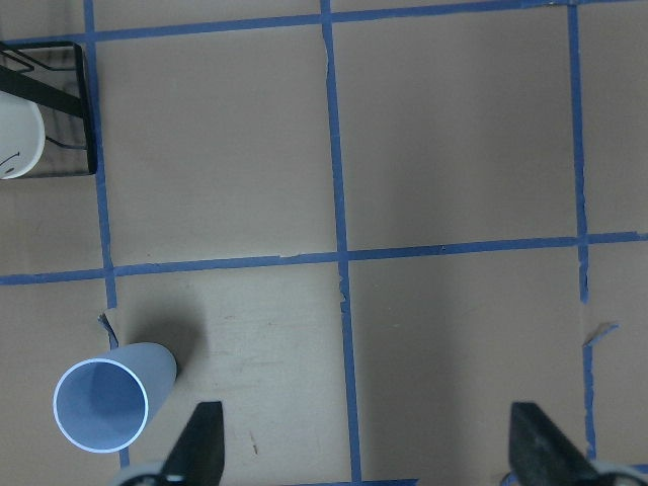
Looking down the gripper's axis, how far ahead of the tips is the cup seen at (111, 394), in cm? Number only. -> 28.3
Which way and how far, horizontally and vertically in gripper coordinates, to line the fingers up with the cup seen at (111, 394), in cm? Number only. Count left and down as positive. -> +22.4, +12.1
